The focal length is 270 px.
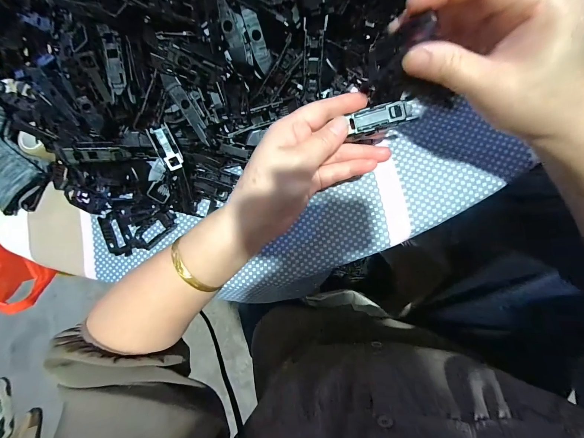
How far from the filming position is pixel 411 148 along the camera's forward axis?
240mm

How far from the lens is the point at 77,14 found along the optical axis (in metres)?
0.207

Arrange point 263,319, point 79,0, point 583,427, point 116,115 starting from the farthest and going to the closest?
point 263,319 → point 116,115 → point 79,0 → point 583,427

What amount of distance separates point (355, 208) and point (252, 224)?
0.358ft

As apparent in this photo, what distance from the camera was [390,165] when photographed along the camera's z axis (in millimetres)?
243

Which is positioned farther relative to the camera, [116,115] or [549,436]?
[116,115]

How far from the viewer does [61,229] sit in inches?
12.04

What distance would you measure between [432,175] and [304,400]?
0.758ft

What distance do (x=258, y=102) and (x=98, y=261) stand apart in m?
0.245

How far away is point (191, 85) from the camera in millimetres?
225

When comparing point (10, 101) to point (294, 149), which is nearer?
point (294, 149)

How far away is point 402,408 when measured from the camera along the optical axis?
22.7 centimetres

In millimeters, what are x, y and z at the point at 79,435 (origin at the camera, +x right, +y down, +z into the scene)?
(-157, 160, 197)

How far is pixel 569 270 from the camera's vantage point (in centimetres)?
25.6

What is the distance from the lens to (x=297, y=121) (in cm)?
19.0

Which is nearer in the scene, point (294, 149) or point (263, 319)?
point (294, 149)

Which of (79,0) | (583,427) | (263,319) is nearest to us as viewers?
(583,427)

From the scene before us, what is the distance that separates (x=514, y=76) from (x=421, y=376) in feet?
0.825

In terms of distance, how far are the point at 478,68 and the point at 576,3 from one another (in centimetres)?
4.1

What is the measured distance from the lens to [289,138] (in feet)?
0.609

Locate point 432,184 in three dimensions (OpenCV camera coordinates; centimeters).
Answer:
(12.4, -3.0, 23.4)

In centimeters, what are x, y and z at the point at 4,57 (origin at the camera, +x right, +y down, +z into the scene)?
(-33.7, -18.9, 31.3)

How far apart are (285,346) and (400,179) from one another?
0.342 metres
